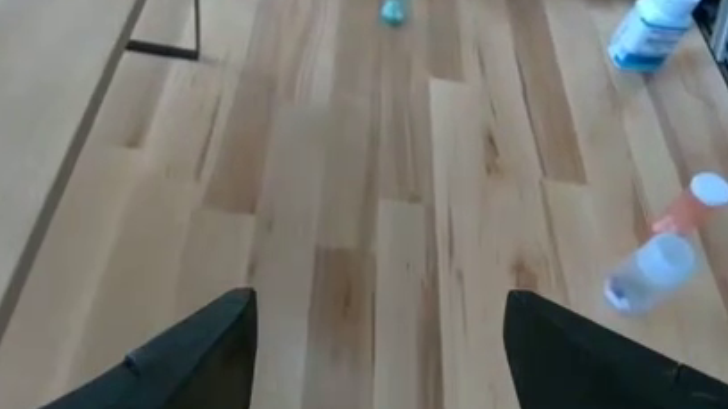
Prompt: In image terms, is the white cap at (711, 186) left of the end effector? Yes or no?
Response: no

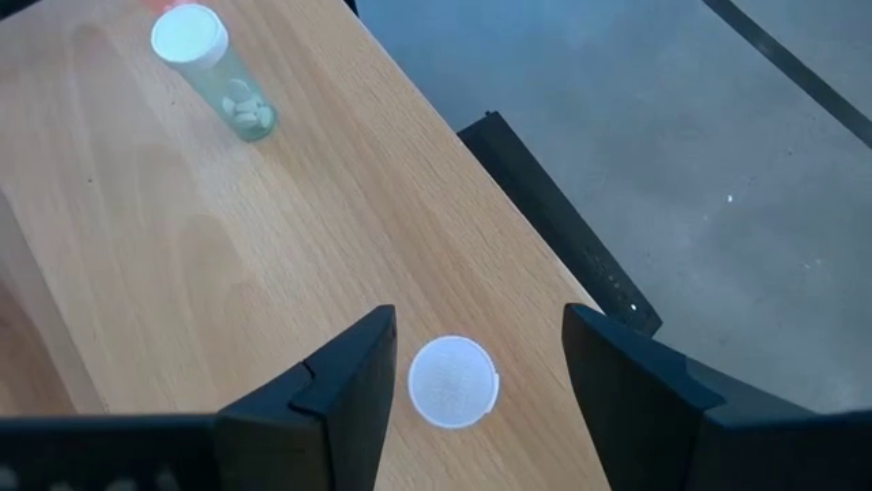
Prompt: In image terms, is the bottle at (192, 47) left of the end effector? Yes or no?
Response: yes

